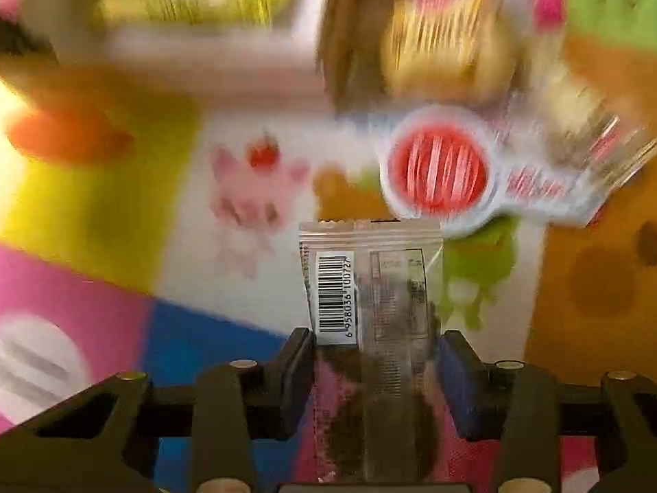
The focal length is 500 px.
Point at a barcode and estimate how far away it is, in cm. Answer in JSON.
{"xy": [335, 285], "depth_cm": 12.5}
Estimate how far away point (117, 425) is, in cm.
6.8
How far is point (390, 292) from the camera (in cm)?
12.5
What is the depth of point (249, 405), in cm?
8.7
